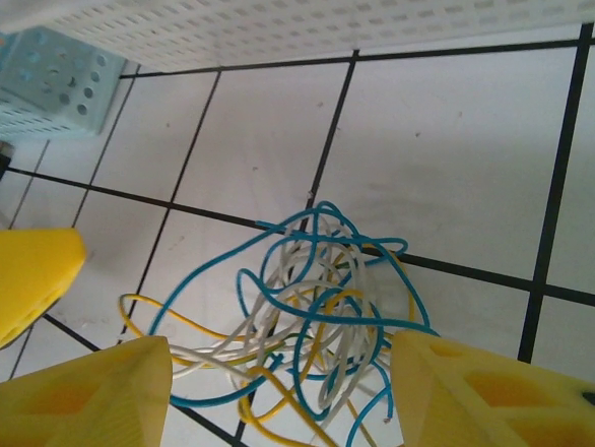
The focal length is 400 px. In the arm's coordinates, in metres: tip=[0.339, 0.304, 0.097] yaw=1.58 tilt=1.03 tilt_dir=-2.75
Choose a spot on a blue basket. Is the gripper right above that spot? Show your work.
Blue basket: pixel (31, 83)
Spot straight below the gripper: (369, 370)
Gap right in the image: about -0.203 m
Gap up in the image: about 0.193 m
Image right, in the arm's axes = (cos(yaw), sin(yaw)) = (cos(1.58), sin(1.58)) = (-0.009, 1.000)
Image up, in the arm's axes = (-sin(yaw), cos(yaw)) = (-1.000, -0.009)
Move = gap right * image right + gap up * image up = -0.203 * (-0.009, 1.000) + 0.193 * (-1.000, -0.009) = (-0.191, -0.205) m
Target = tip + move = (0.339, 0.304) + (-0.191, -0.205) = (0.148, 0.099) m
Length of the move = sqrt((-0.191)^2 + (-0.205)^2) = 0.280 m
Lined up (within 0.02 m)? 0.280 >= 0.02, so no
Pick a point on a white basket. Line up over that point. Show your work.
White basket: pixel (170, 14)
Spot straight below the gripper: (369, 370)
Gap right in the image: about -0.058 m
Gap up in the image: about 0.158 m
Image right, in the arm's axes = (cos(yaw), sin(yaw)) = (cos(1.58), sin(1.58)) = (-0.009, 1.000)
Image up, in the arm's axes = (-sin(yaw), cos(yaw)) = (-1.000, -0.009)
Move = gap right * image right + gap up * image up = -0.058 * (-0.009, 1.000) + 0.158 * (-1.000, -0.009) = (-0.157, -0.059) m
Target = tip + move = (0.339, 0.304) + (-0.157, -0.059) = (0.182, 0.245) m
Length of the move = sqrt((-0.157)^2 + (-0.059)^2) = 0.168 m
Lined up before the move (within 0.02 m)? 0.168 >= 0.02, so no
